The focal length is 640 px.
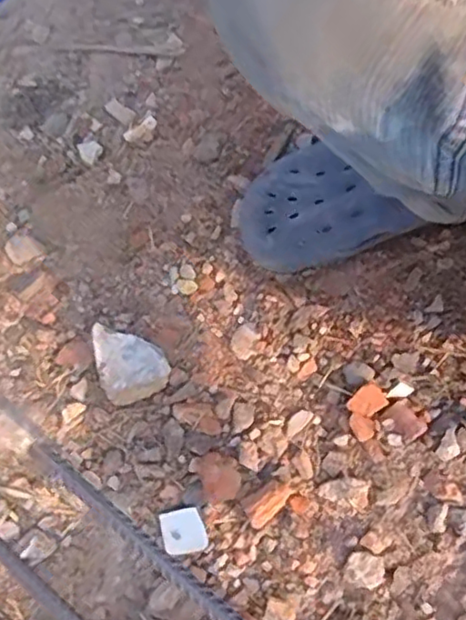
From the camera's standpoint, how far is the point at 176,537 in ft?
1.690

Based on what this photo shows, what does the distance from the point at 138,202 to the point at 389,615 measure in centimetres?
44.8

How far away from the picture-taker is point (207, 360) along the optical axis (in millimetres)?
591

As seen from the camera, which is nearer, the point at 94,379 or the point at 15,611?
the point at 15,611

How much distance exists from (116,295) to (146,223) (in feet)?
0.256

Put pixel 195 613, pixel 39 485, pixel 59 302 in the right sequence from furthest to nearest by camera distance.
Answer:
pixel 59 302 > pixel 39 485 > pixel 195 613

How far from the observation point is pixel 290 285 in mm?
595

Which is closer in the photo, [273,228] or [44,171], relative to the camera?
[273,228]

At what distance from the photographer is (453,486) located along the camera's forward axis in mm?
508

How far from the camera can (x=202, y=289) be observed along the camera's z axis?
61.0 centimetres

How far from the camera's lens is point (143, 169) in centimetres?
67.5

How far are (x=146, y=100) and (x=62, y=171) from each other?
11.9cm

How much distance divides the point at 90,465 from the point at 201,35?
0.473m

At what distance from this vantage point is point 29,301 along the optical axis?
0.638 m

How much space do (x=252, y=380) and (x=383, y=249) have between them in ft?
0.548

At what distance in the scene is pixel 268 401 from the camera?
0.568 meters

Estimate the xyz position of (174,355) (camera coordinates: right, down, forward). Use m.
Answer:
(-0.054, 0.043, 0.598)

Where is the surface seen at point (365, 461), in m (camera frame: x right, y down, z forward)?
(0.113, 0.129, 0.531)

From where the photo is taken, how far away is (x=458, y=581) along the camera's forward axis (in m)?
0.485

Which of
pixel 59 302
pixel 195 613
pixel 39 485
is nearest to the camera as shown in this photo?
pixel 195 613

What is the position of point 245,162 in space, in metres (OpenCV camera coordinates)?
(0.013, -0.147, 0.658)

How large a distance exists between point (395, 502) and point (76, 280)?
1.209 ft
